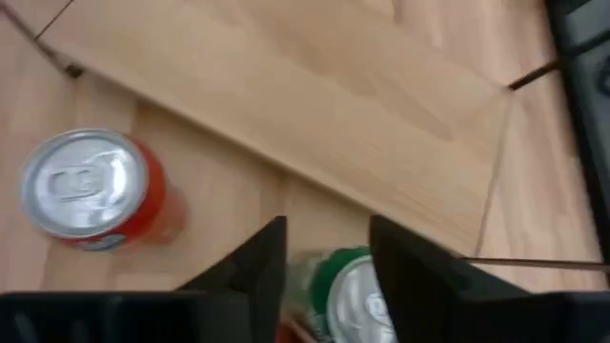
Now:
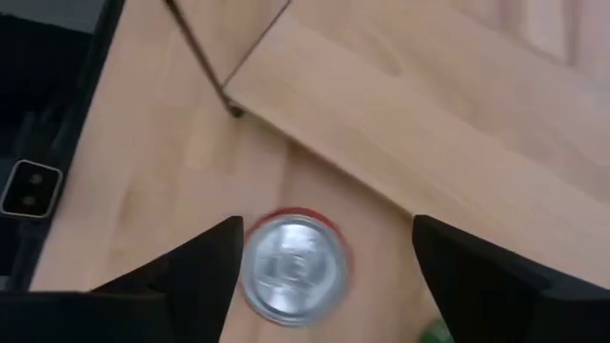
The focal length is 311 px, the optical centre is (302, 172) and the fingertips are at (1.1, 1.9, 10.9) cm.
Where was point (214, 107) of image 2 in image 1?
[46, 70]
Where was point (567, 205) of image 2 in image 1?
[396, 135]
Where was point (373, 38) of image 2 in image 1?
out of view
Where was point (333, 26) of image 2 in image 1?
out of view
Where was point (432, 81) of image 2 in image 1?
[271, 32]
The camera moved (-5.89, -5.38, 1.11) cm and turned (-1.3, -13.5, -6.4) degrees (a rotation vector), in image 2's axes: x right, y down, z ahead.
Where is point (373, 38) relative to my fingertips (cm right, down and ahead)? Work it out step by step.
Same point in image 1: out of view, so can't triangulate
Estimated depth ≈ 27.3 cm
Right of the camera ≈ 6.3 cm
Down from the camera ≈ -11.9 cm
From the fingertips = (right, down, depth) − fingertips = (6.3, -11.9, 27.3) − (1.1, 1.9, 10.9) = (5.2, -13.8, 16.4) cm
If I closed now, would that point be between the fingertips? no
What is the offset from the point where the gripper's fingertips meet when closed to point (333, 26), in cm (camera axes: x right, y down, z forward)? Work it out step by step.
Same point in image 1: out of view, so can't triangulate
Estimated depth ≈ 27.2 cm
Right of the camera = (x − centre x) × depth / focal length = (333 − 302) × 27.2 / 311 = 2.7 cm
Down from the camera = (y − centre y) × depth / focal length = (26 − 172) × 27.2 / 311 = -12.8 cm
From the fingertips = (right, down, depth) − fingertips = (2.7, -12.8, 27.2) − (1.1, 1.9, 10.9) = (1.6, -14.7, 16.3) cm
If I closed now, would that point be between the fingertips? no
